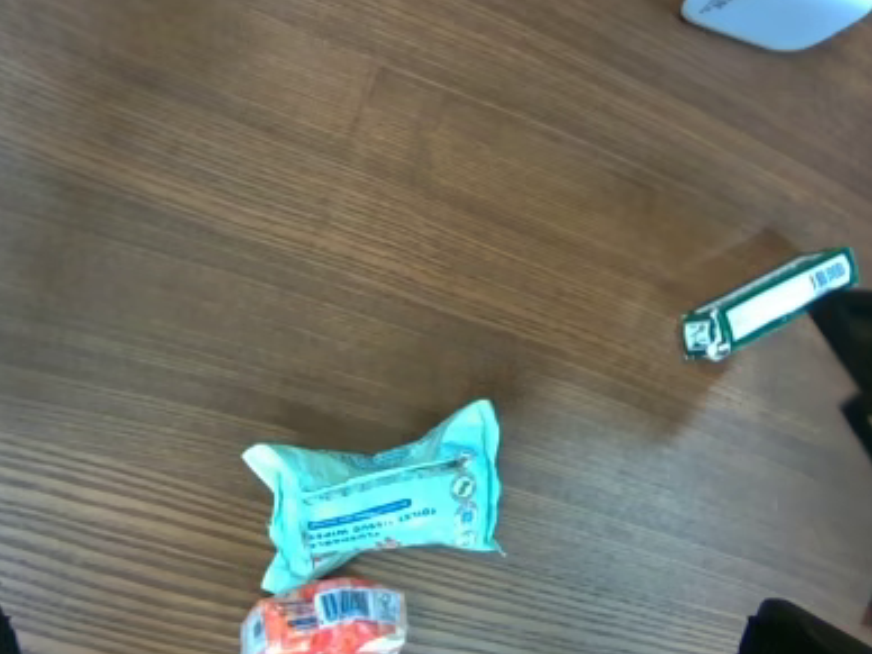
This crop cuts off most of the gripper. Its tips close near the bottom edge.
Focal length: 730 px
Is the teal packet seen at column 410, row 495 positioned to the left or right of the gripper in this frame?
right
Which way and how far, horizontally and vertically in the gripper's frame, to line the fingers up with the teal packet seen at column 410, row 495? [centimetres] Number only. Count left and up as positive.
[-1.2, -12.2]
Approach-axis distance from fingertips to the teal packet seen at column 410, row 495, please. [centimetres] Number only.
20.8
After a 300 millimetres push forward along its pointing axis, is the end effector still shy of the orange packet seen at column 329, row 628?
No
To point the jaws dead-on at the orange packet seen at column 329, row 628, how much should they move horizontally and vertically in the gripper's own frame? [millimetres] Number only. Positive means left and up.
[+25, -172]
